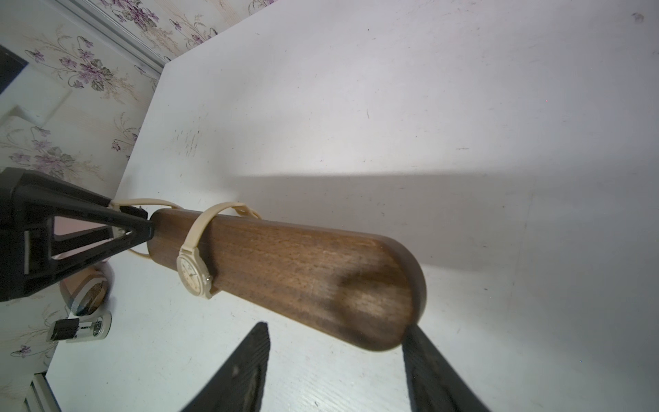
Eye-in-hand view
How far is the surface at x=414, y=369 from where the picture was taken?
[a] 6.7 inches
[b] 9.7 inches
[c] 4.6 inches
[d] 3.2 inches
d
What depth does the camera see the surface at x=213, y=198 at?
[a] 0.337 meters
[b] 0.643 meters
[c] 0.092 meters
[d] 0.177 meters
a
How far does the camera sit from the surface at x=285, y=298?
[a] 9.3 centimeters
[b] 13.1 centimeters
b
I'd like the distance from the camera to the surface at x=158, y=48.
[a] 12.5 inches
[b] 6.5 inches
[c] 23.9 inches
c
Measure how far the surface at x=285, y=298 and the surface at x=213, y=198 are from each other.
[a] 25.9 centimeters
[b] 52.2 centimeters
a
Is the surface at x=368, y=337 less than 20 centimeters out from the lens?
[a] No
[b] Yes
b
